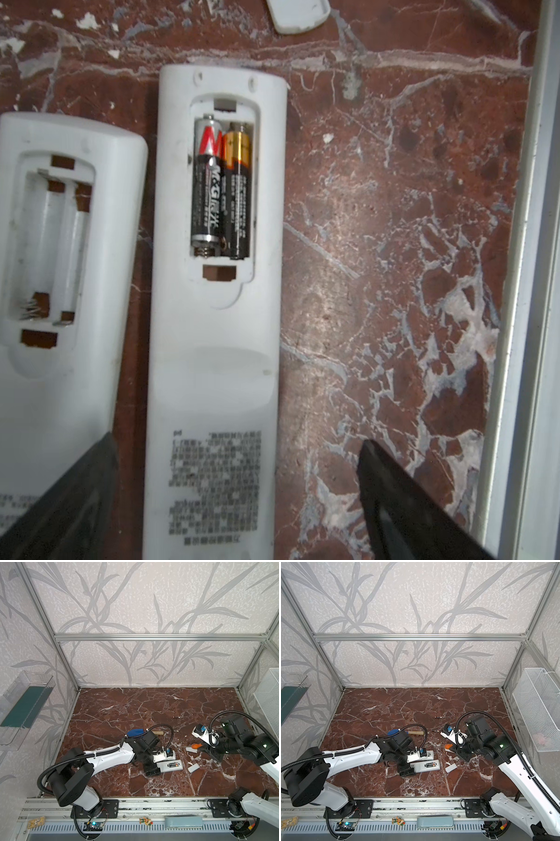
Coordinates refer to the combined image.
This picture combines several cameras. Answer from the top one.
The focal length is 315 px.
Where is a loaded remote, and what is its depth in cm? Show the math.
Position in the image: (217, 388)
Endpoints: (152, 311), (280, 316)
Size in pixels = √((280 − 152)² + (316 − 311)²) = 128 px
True size ≈ 4.7 cm
Distance = focal length × true size ÷ size in pixels = 315 × 4.7 ÷ 128 = 11.6 cm
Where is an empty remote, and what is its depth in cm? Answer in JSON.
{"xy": [43, 397], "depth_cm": 10.5}
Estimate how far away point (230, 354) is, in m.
0.113
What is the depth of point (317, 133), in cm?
13.8
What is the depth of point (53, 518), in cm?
6.6
